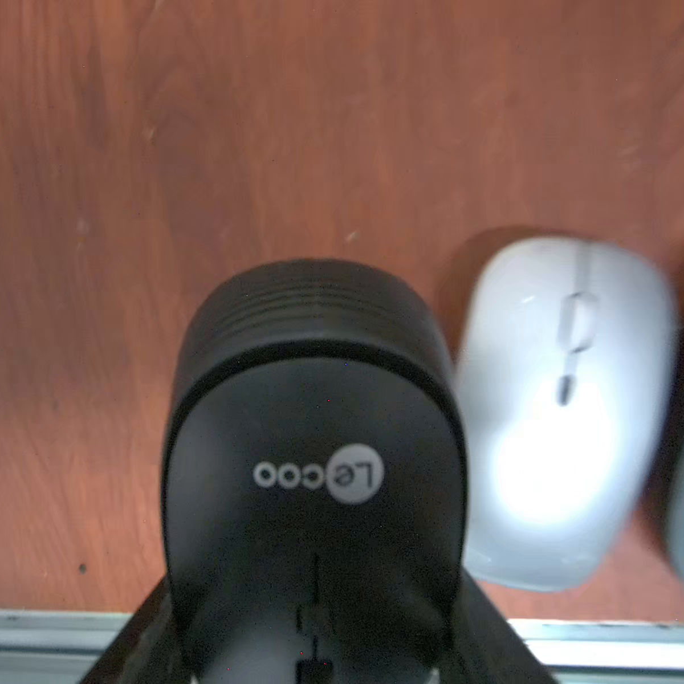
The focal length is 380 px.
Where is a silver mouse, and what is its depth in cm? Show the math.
Location: (568, 347)
Edge pixels: (529, 589), (585, 240)
Apparent size = √((585 - 529)² + (589 - 240)²) = 353 px
Real size ≈ 10.5 cm
Depth = focal length · real size / apparent size = 380 · 10.5 / 353 = 11.3 cm
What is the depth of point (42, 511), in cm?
18.7
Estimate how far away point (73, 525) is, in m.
0.185
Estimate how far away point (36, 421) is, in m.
0.180
